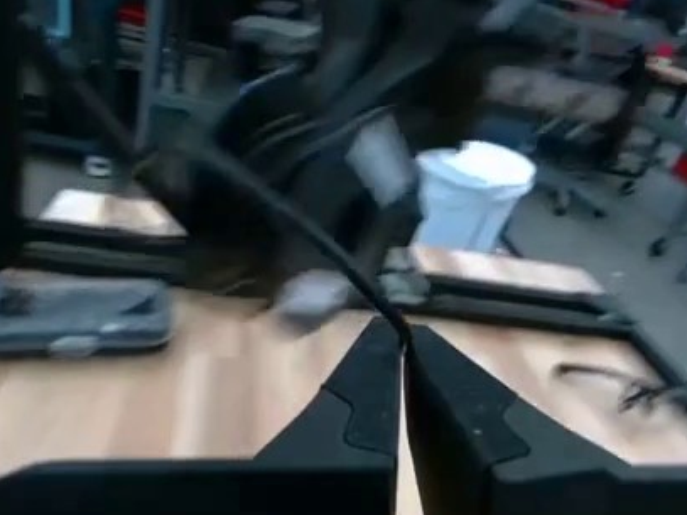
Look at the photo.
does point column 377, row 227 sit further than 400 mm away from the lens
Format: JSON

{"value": false}

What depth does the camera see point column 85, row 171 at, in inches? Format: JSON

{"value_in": 90.1}

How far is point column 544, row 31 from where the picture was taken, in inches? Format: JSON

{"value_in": 7.8}

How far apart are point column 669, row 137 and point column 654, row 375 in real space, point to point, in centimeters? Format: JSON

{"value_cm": 318.3}

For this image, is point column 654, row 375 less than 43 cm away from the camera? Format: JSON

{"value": false}

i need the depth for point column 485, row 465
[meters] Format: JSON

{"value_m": 0.061}

